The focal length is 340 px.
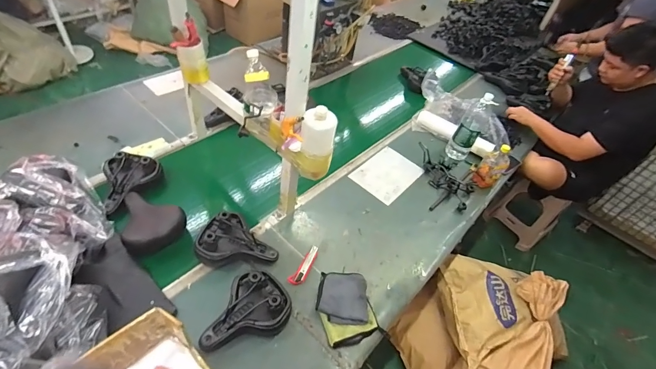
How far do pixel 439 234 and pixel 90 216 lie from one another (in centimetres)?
118.4

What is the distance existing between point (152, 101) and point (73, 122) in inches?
13.21

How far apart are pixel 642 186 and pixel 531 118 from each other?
1.064 meters

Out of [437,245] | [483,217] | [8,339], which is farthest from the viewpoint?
[483,217]

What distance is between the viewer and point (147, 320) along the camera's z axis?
731 mm

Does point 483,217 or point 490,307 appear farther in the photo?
point 483,217

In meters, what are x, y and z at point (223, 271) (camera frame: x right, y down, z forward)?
(-0.318, 0.267, 1.035)

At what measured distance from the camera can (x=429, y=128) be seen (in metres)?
1.705

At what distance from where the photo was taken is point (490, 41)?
2.310 m

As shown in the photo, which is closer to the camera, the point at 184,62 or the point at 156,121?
the point at 184,62

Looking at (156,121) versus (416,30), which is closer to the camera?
(156,121)

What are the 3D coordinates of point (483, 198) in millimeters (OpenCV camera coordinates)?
(657, 60, 1434)

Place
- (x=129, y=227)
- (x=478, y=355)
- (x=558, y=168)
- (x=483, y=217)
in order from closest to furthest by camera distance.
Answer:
(x=129, y=227) → (x=478, y=355) → (x=558, y=168) → (x=483, y=217)

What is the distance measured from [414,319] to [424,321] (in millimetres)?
52

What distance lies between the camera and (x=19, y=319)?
70.9 centimetres

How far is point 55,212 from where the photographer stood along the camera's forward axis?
1002 mm

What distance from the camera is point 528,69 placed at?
2.202 metres

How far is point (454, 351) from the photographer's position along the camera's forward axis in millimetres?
1485

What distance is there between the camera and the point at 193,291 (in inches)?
39.72

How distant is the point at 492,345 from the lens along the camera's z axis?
54.31 inches

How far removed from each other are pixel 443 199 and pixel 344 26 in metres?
0.994

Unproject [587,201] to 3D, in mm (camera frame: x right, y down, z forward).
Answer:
(1783, 115, 2338)

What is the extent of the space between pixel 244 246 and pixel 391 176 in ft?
2.274
